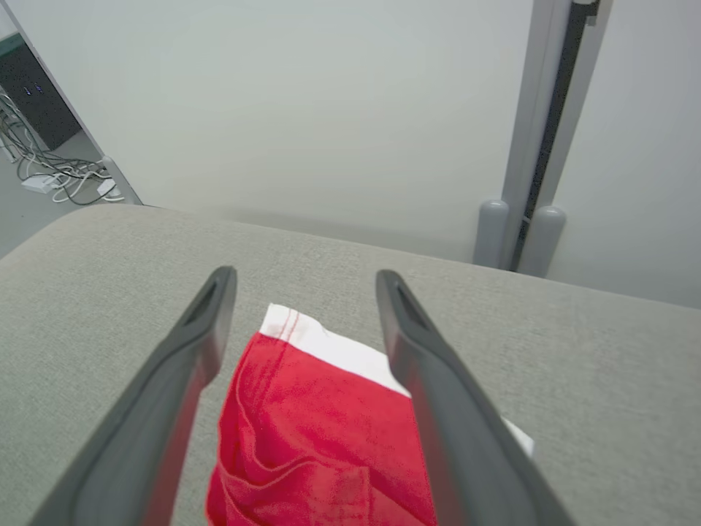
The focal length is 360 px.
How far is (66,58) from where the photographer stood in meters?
0.706

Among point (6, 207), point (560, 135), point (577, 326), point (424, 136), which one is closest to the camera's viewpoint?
point (577, 326)

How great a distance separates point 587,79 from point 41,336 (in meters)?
0.626

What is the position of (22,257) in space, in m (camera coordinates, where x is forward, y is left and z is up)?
(0.423, 0.437, 0.007)

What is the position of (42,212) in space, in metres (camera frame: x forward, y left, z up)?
(1.255, 1.203, 0.197)

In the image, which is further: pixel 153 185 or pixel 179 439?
pixel 153 185

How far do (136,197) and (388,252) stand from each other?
3.198 feet

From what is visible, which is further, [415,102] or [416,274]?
[415,102]

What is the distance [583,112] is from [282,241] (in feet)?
1.235

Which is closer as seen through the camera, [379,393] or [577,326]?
[379,393]

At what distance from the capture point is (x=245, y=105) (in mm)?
610

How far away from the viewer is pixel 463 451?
2.48 inches

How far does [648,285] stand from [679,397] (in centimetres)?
41.7

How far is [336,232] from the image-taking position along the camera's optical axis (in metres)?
0.750

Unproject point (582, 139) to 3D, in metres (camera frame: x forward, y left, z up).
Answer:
(0.455, -0.278, 0.149)

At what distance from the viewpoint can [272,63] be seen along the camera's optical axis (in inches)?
20.96

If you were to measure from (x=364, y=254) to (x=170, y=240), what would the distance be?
234 millimetres

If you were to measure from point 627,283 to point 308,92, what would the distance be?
1.846 ft

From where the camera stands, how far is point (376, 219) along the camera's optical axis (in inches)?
26.69

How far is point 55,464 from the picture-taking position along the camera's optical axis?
0.220m

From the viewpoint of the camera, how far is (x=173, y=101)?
67.5 cm

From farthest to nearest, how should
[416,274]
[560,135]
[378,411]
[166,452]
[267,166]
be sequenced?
[267,166] > [560,135] > [416,274] > [378,411] > [166,452]

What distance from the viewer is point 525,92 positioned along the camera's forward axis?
1.444 ft
